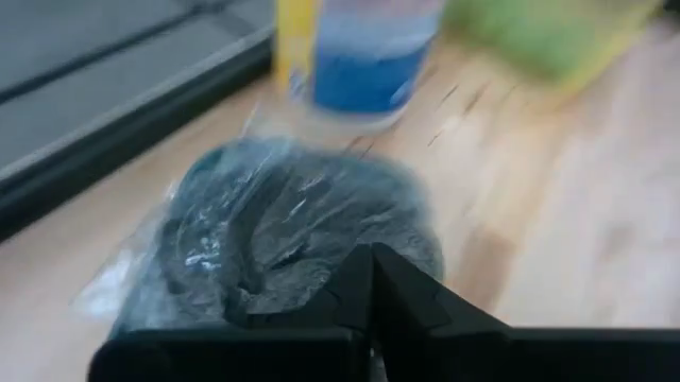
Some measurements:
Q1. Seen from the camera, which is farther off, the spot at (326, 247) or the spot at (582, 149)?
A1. the spot at (582, 149)

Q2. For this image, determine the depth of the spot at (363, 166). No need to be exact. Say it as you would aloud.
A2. sixteen centimetres

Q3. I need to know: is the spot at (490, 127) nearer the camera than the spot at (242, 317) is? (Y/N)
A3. N

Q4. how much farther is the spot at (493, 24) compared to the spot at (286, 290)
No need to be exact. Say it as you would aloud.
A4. twenty centimetres

